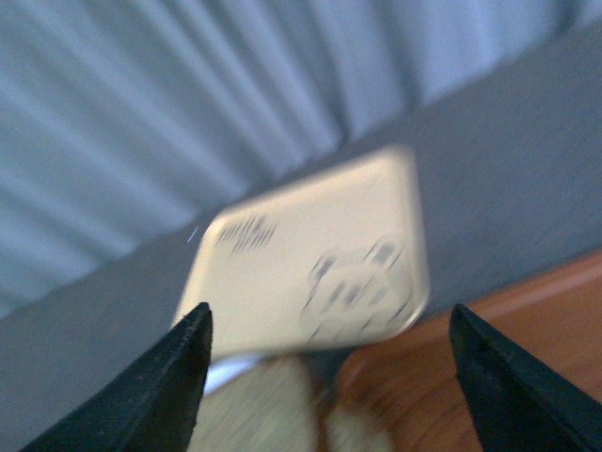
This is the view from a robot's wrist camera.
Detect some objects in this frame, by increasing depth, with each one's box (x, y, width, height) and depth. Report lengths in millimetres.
1. beige plastic lid: [173, 148, 256, 211]; 398 mm
2. blue-gray curtain: [0, 0, 602, 317]; 506 mm

